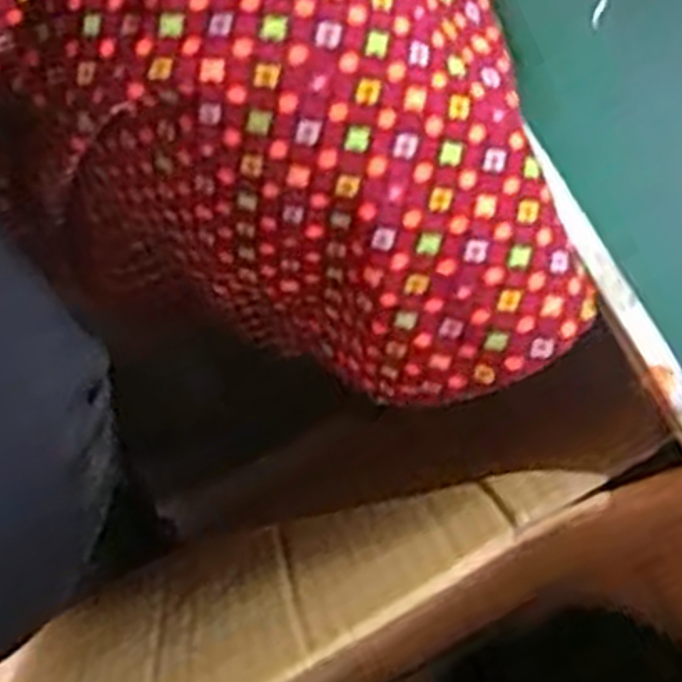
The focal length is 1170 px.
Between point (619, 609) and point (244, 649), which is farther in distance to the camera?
point (619, 609)

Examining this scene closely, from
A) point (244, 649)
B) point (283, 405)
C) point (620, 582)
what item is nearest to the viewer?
point (244, 649)

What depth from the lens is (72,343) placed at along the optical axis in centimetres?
41.5

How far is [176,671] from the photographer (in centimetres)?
53.1

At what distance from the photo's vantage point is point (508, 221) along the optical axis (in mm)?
391

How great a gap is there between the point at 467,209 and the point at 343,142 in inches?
1.89

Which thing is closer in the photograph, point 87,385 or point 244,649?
point 87,385

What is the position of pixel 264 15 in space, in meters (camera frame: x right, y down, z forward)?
(-0.024, -0.101, 0.356)

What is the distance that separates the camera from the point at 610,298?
0.414 meters

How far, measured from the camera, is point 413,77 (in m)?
0.370

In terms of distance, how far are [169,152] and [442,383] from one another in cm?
12.7

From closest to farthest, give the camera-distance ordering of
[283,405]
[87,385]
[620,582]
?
[87,385], [620,582], [283,405]

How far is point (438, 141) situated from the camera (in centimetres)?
37.7

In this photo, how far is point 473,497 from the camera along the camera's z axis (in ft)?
1.498

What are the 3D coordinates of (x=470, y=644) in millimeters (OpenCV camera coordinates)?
(79, 181, 723)

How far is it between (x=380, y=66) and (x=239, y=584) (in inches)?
10.69

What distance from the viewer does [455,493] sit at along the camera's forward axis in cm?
47.6

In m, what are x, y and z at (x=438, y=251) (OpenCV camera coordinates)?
(0.033, -0.030, 0.388)

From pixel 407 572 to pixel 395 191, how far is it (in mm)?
145

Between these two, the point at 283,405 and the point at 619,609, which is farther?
the point at 283,405

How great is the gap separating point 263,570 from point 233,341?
0.383 meters

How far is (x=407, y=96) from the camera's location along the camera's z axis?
1.212 feet

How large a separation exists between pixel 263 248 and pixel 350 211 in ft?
0.143
